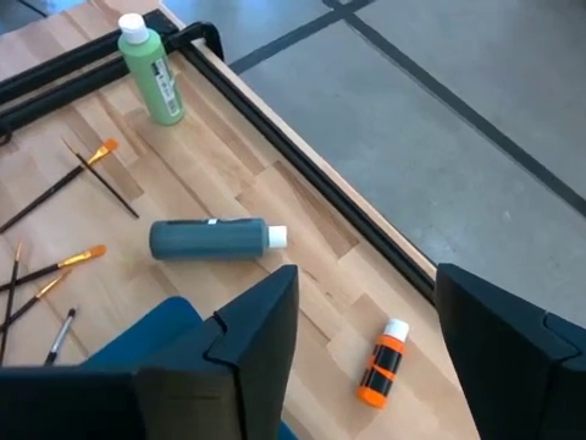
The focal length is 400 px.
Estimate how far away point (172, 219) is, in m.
0.537
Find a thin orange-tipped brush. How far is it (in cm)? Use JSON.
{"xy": [76, 153], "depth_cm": 56.4}
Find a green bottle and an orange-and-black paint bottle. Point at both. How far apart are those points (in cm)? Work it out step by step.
Green bottle: at (141, 47), depth ~ 48.4 cm
Orange-and-black paint bottle: at (382, 366), depth ~ 45.0 cm
Difference in the image plane ~ 47.7 cm
Depth difference = 48.4 - 45.0 = 3.4 cm
Total distance = sqrt(difference in the image plane**2 + depth difference**2) = sqrt(47.7**2 + 3.4**2) = 47.8 cm
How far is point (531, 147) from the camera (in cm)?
178.9
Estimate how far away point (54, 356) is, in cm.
44.7
